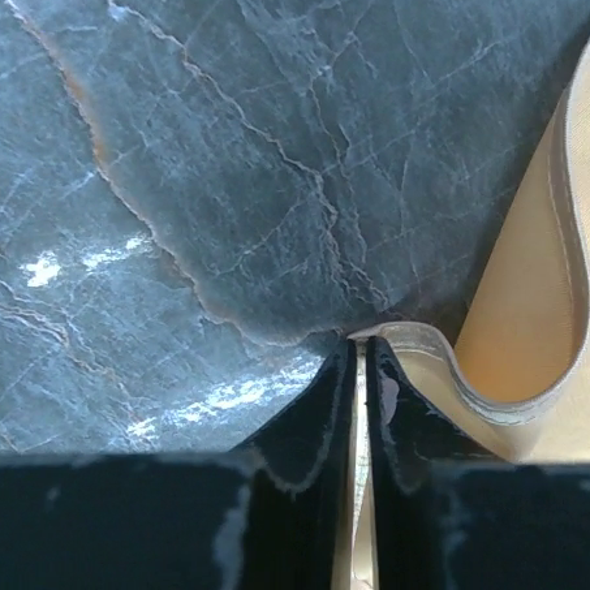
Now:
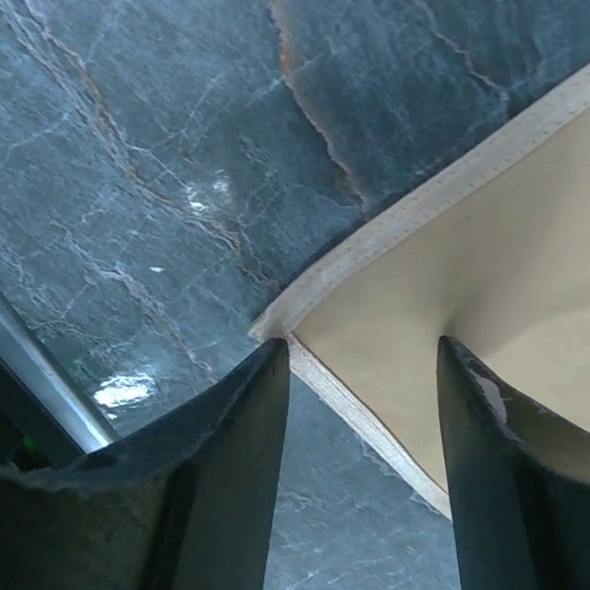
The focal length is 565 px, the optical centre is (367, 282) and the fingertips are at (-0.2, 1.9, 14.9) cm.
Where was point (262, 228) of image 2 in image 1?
[91, 317]
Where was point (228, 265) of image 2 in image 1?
[57, 357]
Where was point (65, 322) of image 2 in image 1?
out of view
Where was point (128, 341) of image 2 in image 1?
out of view
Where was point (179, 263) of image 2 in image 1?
[0, 361]
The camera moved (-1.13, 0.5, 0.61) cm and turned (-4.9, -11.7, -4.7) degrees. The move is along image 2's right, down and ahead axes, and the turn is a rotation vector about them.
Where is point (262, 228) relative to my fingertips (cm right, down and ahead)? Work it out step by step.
In image 1: (91, 317)
Lens distortion: small
Without the rotation = (91, 317) rotated by (4.9, 11.7, 4.7) degrees = (223, 251)
Shift in x = 223 - 262 = -39 px
Pixels from centre = 223 - 367 = -144 px
Depth = (focal length * move right - pixels from centre * move ahead) / shift = (565 * (-1.13) - (-144) * 0.61) / (-39) = (-638.45 - (-87.84)) / (-39) = -550.61 / (-39) = 14.1 cm
Right of the camera = (x - centre x) * depth / focal length = (262 - 367) * 14.1 / 565 = -2.6 cm
Down from the camera = (y - centre y) * depth / focal length = (228 - 282) * 14.1 / 565 = -1.3 cm
From the fingertips = (right, down, depth) - fingertips = (-2.6, -1.3, 14.1) - (-0.2, 1.9, 14.9) = (-2.4, -3.2, -0.8) cm
Between the fingers? no
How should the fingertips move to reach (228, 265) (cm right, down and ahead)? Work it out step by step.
In image 1: (57, 357)
Lens distortion: small, but the parallax is too slight for a reliable depth
Depth ~ 13.7 cm
Right of the camera = (x - centre x) * depth / focal length = (228 - 367) * 13.7 / 565 = -3.4 cm
Down from the camera = (y - centre y) * depth / focal length = (265 - 282) * 13.7 / 565 = -0.4 cm
From the fingertips = (right, down, depth) - fingertips = (-3.4, -0.4, 13.7) - (-0.2, 1.9, 14.9) = (-3.2, -2.3, -1.2) cm
Between the fingers? no
